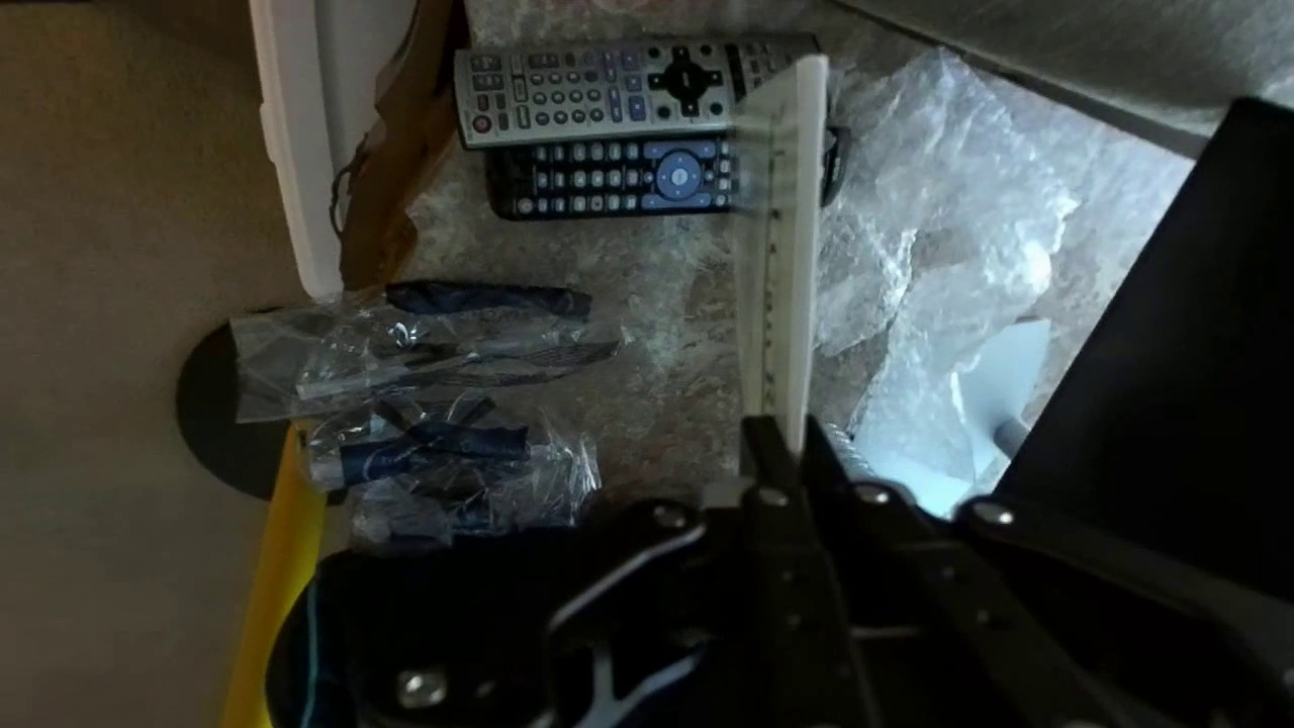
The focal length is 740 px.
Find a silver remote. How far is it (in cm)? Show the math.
Position in the image: (566, 96)
Edge pixels: (634, 41), (640, 137)
Span in the image = √((640 − 634)² + (137 − 41)²) = 96 px
True span ≈ 4.9 cm
Depth = focal length × true span / span in the image = 740 × 4.9 / 96 = 37.8 cm
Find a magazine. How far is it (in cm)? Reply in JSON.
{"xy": [794, 243], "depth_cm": 15.6}
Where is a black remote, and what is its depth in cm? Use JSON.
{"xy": [607, 183], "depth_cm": 38.3}
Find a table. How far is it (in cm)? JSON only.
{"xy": [667, 393], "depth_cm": 52.6}
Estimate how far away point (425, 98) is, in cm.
46.2
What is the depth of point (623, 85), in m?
0.36
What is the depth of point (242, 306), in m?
0.95
